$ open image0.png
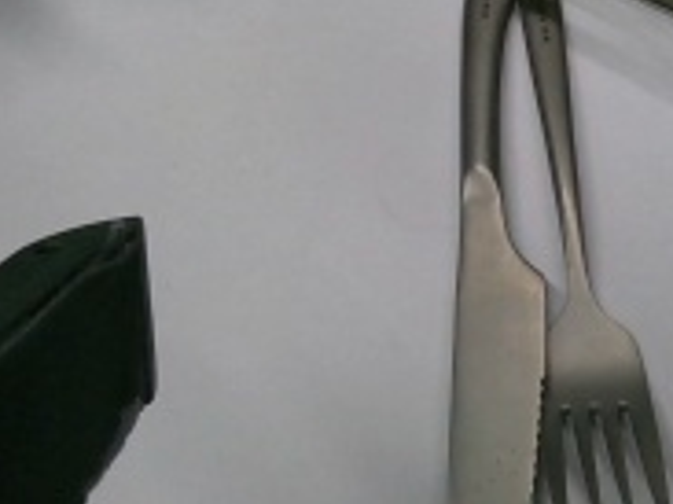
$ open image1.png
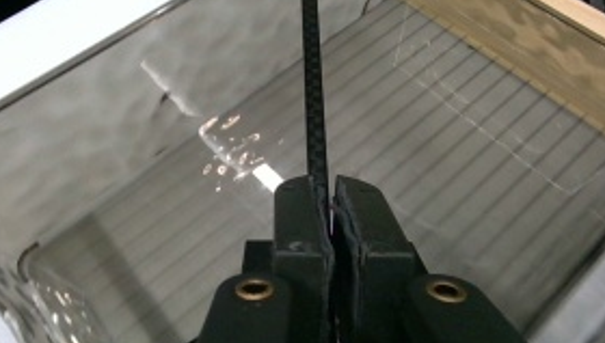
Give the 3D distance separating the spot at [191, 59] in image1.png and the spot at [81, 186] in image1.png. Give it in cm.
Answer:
7.3 centimetres.
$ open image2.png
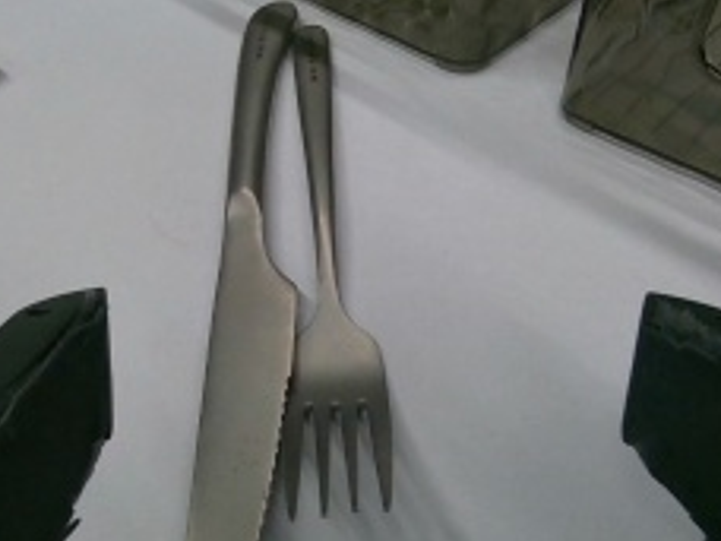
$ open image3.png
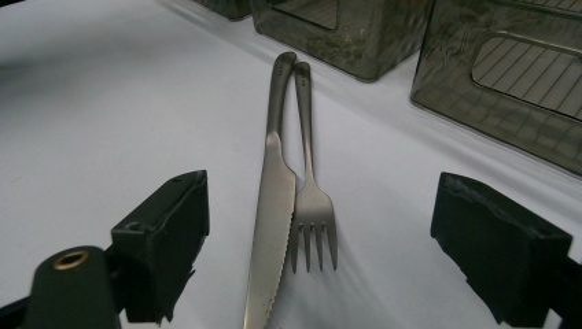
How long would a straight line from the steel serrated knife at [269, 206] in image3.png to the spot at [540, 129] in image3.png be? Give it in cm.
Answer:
15.1 centimetres.
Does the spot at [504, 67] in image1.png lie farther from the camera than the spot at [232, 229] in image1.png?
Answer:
Yes.
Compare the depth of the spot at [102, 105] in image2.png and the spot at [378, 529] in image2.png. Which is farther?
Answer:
The spot at [102, 105] in image2.png.
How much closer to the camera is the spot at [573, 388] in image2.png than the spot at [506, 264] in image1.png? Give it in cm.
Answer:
4.2 centimetres.
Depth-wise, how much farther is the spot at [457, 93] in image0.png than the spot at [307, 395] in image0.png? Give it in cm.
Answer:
5.0 centimetres.
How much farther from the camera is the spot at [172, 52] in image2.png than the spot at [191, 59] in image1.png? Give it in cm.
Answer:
5.3 centimetres.
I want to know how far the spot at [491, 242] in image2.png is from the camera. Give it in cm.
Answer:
18.3 centimetres.
